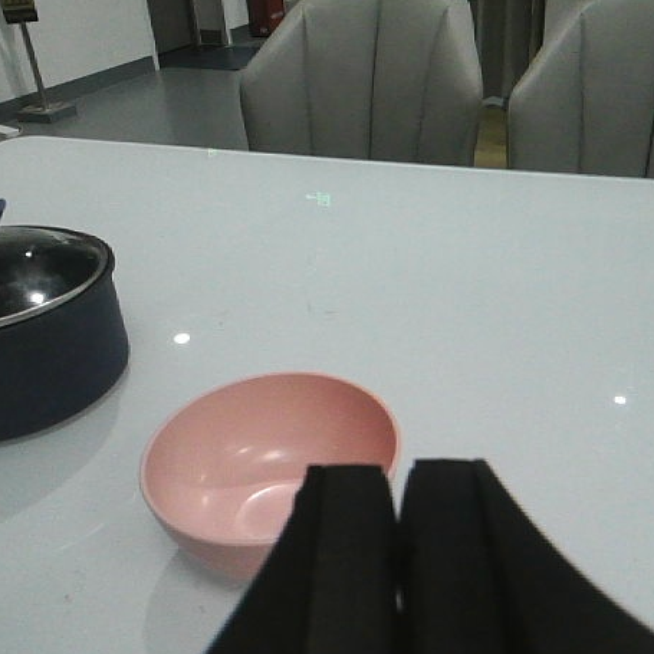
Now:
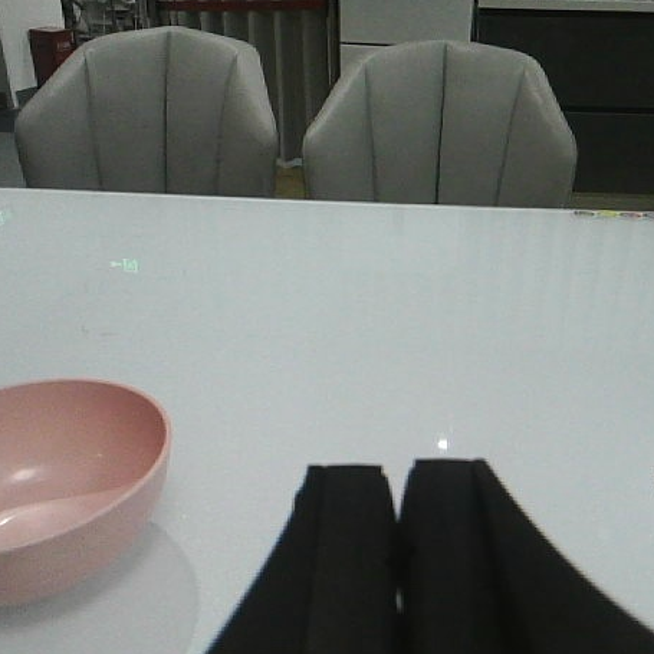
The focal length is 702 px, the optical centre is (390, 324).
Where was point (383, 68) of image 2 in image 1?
[601, 17]
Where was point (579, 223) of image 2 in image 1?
out of view
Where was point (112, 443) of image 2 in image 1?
[343, 434]
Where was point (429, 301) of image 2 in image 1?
[643, 297]
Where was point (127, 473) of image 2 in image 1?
hidden
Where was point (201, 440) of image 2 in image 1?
[418, 434]
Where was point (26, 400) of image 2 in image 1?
[275, 390]
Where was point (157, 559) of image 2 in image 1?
hidden
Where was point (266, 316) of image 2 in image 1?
[474, 304]
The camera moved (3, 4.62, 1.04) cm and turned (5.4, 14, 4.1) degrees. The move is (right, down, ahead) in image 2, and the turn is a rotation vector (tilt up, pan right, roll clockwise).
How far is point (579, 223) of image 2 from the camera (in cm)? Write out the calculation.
Match in image 1: out of view, so can't triangulate
Depth ~ 83.5 cm
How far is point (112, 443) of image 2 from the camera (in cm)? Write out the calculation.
Match in image 1: (343, 434)
Lens distortion: small
Corrected for the turn = (343, 434) rotated by (-5.4, -14, -4.1) degrees = (173, 520)
Disparity in y = 520 - 443 = 77 px
Pixels from centre = 520 - 324 = 196 px
Depth = (focal length * move down - pixels from centre * move ahead) / disparity = (702 * 4.62 - 196 * 1.04) / 77 = (3243.24 - 203.84) / 77 = 3039.4 / 77 = 39.5 cm
